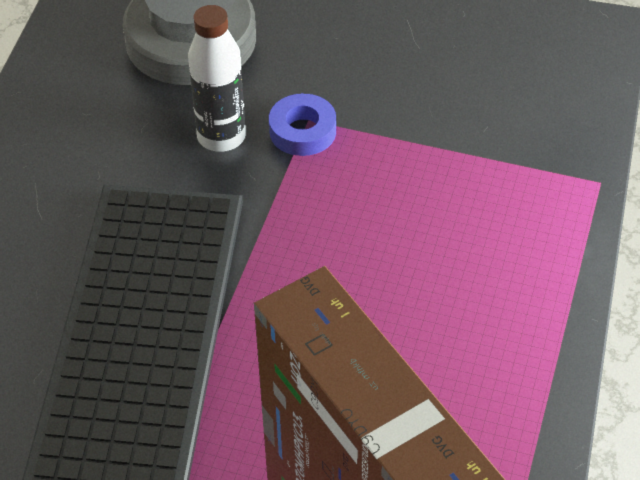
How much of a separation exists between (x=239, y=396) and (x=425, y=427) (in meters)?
0.37

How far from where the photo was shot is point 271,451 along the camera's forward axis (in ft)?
3.48

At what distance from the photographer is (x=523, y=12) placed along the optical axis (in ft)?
4.99

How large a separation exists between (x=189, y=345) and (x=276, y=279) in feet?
0.36

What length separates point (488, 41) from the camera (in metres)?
1.49

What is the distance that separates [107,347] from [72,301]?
62 mm

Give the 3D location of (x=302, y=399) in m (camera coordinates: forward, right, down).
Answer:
(0.937, -0.011, 0.102)

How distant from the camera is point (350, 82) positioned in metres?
1.46

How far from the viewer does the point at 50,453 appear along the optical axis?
46.06 inches

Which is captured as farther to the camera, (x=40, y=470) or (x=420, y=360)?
(x=420, y=360)

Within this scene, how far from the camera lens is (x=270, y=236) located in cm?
133.1

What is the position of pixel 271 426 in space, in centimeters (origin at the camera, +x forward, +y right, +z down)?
(103.0, -3.4, 13.1)

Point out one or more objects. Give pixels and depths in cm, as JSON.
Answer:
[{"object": "bottle", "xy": [216, 81], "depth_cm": 132.8}]

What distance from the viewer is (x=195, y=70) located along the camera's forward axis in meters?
1.33

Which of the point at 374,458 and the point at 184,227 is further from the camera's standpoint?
the point at 184,227

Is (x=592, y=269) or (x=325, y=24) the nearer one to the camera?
(x=592, y=269)

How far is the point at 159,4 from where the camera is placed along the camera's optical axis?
1.38 metres

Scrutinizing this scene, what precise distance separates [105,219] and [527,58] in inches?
18.14
